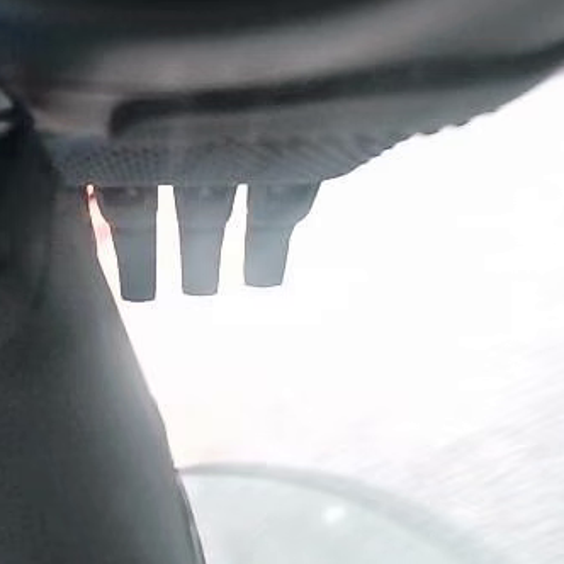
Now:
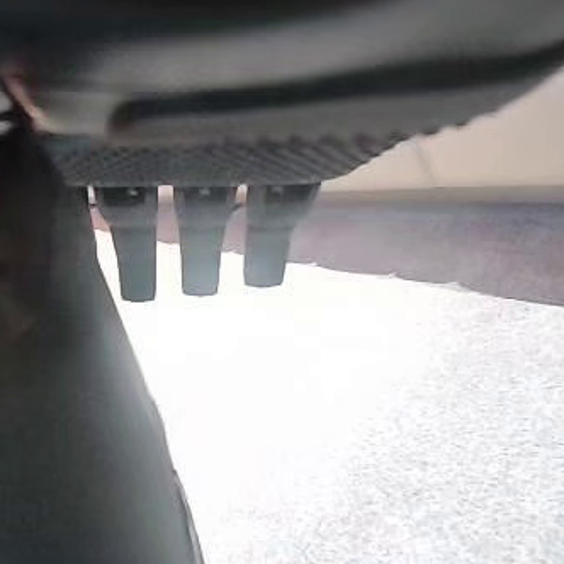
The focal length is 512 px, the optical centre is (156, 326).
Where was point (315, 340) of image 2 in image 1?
out of view
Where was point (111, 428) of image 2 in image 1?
on the gripper
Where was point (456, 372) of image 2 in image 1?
out of view
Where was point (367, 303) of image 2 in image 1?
out of view
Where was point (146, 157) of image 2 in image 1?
on the gripper
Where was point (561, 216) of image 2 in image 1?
out of view
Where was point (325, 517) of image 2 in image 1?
out of view
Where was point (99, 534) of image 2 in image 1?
on the gripper
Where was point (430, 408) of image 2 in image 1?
out of view
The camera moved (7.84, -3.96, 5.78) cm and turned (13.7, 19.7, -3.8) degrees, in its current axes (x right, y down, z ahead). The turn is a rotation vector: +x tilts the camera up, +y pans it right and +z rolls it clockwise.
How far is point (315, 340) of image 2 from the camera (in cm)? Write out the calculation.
Same point in image 1: out of view, so can't triangulate
Depth ≈ 82.1 cm
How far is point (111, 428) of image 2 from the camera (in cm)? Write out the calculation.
Same point in image 1: it moves with the camera, so can't triangulate
Depth ≈ 6.8 cm
